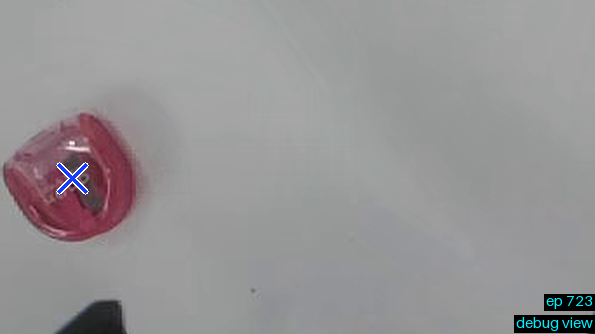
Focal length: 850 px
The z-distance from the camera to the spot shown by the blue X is 29 centimeters.
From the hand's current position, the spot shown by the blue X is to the left.
